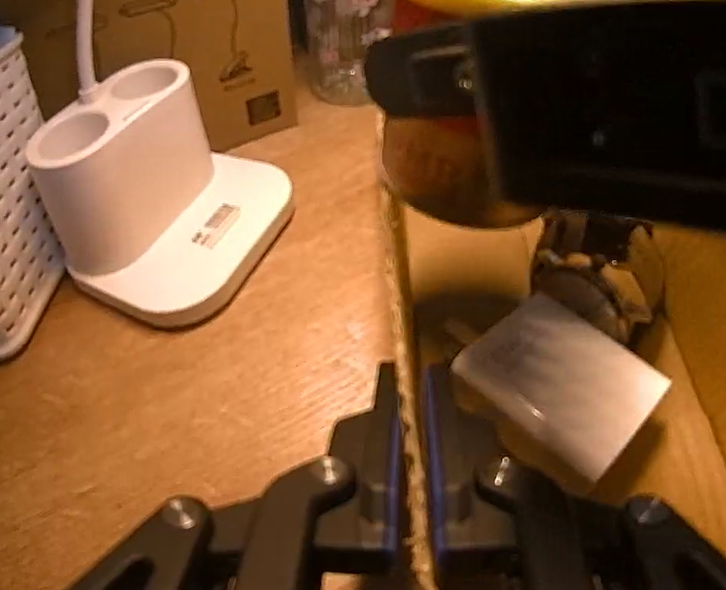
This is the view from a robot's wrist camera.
I'm wondering how far the point at (274, 403) is from the point at (458, 75). Use millimetres.
Answer: Roughly 128 mm
I'm wondering how far the point at (184, 510) is from the point at (258, 441). Use millimetres.
Answer: Roughly 89 mm
I'm wondering how far the point at (311, 493) is from the point at (329, 291). Use millimetres.
Answer: Roughly 128 mm
Is the point at (274, 403) or is the point at (228, 169) the farther one from the camera?
Answer: The point at (228, 169)
Camera-to-point at (458, 75) range in millimetres?
Answer: Roughly 77 mm
Does the gap between the lens and the point at (311, 493) exceed 200 mm? Reply YES or NO.
Answer: NO
Report the depth value at the point at (329, 291). Use millimetres.
Answer: Roughly 197 mm
In this image, is the point at (184, 510) over 28 mm away from the camera? Reply YES or NO.
Answer: YES
